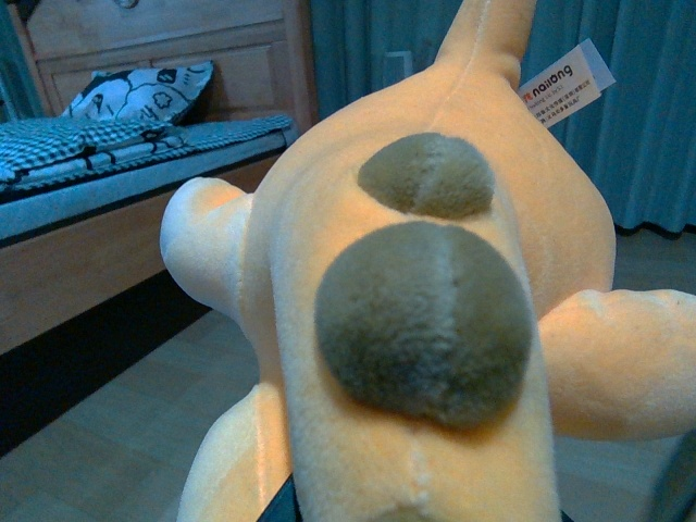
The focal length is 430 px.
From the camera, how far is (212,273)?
13.0cm

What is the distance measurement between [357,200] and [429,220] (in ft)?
0.040

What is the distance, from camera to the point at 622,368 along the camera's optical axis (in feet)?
0.328

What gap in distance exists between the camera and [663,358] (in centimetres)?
9.9

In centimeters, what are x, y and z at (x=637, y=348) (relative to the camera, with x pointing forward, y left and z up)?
(10.1, -6.8, -1.9)

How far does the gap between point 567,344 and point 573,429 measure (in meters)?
0.022

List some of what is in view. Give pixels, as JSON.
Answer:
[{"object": "plush toy", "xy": [295, 218]}, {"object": "white label", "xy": [560, 82]}]

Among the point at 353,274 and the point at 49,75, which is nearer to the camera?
the point at 353,274

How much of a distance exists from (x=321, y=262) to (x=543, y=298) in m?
0.070

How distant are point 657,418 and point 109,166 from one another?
43.72 inches

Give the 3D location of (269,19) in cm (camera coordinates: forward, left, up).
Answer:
(126.7, 23.3, 72.8)

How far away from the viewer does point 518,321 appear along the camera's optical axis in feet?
0.186

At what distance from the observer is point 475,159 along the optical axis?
0.067m

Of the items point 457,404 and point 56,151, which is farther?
point 56,151

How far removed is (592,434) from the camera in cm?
10.5

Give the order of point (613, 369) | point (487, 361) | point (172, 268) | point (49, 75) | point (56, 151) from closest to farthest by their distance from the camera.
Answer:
point (487, 361) < point (613, 369) < point (172, 268) < point (56, 151) < point (49, 75)

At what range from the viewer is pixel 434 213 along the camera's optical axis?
65mm

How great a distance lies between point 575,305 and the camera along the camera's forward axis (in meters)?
0.110
